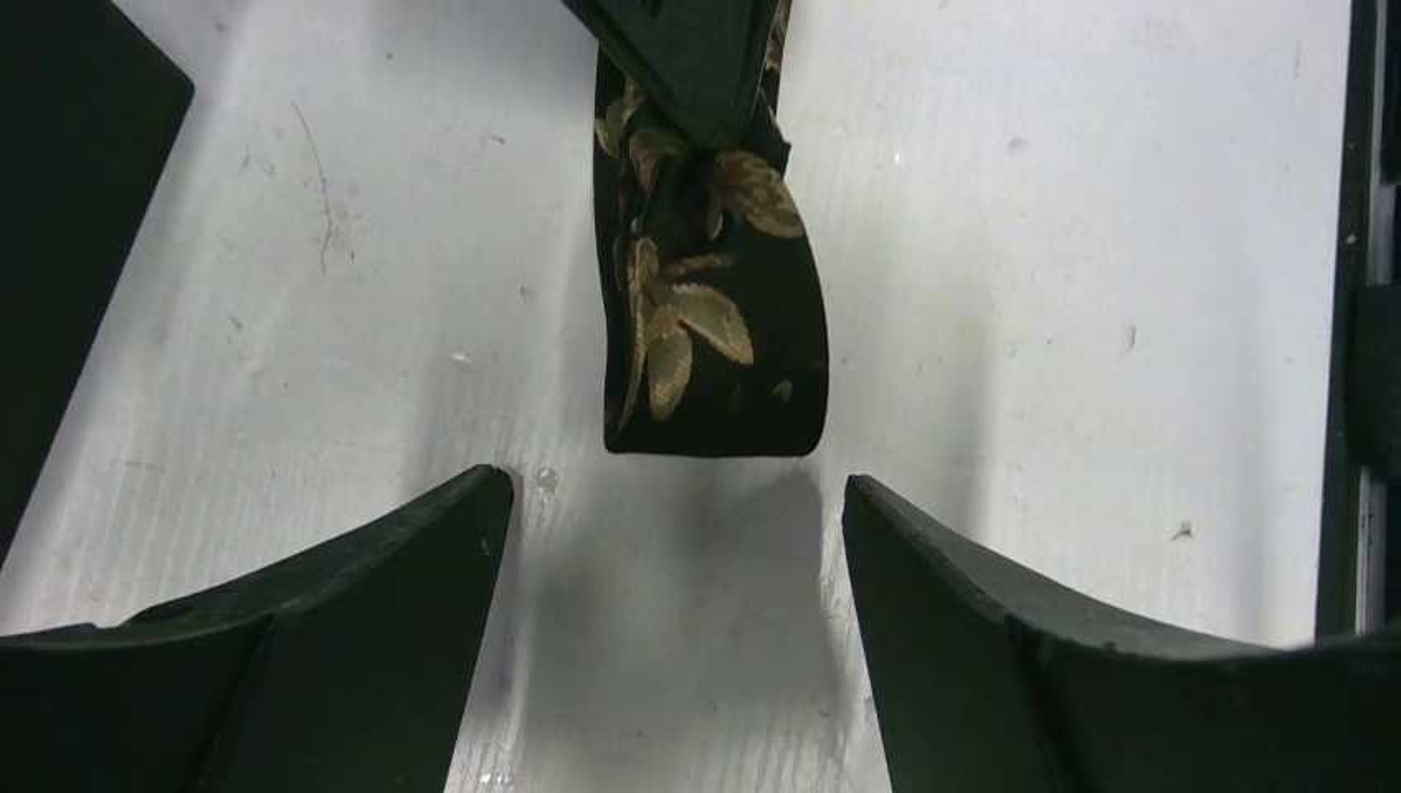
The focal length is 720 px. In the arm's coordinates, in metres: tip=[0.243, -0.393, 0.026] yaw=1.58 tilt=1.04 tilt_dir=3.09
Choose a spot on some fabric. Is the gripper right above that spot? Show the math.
Fabric: at (707, 268)
Spot straight below the gripper: (667, 489)
Error right in the image: about 0.003 m
Error up in the image: about 0.036 m
Image right, in the arm's axes = (cos(yaw), sin(yaw)) = (cos(1.58), sin(1.58)) = (-0.009, 1.000)
Image up, in the arm's axes = (-sin(yaw), cos(yaw)) = (-1.000, -0.009)
Move = error right * image right + error up * image up = 0.003 * (-0.009, 1.000) + 0.036 * (-1.000, -0.009) = (-0.036, 0.003) m
Target = tip + move = (0.243, -0.393) + (-0.036, 0.003) = (0.207, -0.390) m
Distance to move = sqrt((-0.036)^2 + 0.003^2) = 0.036 m
Lined up (within 0.02 m)? 0.036 >= 0.02, so no
